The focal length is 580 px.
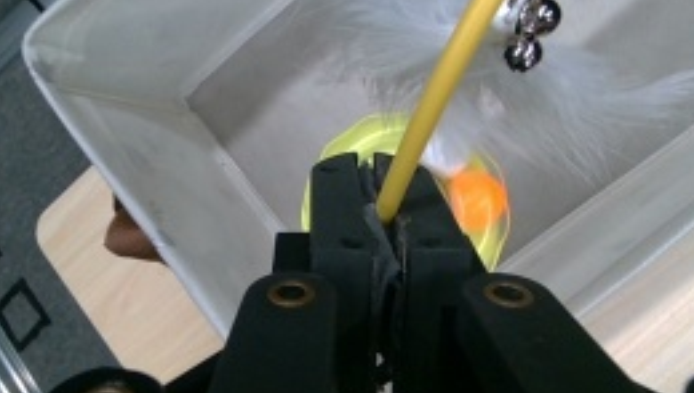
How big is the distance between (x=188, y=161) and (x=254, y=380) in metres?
0.359

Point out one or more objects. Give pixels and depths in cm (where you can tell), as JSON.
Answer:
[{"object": "orange ball", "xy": [476, 199]}, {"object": "white feather", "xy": [604, 86], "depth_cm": 41.9}]

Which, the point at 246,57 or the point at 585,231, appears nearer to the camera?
the point at 585,231

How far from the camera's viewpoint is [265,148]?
0.463m

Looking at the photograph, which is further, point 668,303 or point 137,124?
point 668,303

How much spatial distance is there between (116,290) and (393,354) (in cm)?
45.5

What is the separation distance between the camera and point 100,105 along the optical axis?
33.3 centimetres

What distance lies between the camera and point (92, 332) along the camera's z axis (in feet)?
3.855

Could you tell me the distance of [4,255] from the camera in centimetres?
120.8

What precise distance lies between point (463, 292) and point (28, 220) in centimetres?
131.8

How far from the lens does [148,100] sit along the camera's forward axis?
1.359ft

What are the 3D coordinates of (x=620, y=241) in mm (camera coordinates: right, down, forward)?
(130, 21, 283)

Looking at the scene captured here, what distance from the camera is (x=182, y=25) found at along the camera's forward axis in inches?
15.31

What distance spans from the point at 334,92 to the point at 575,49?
178 mm

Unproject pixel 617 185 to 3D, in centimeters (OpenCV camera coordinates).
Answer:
(19.0, -0.8, 41.7)

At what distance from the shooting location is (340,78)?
0.452 m

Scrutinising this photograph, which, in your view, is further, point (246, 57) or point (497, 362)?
point (246, 57)

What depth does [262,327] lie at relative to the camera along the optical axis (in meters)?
0.069
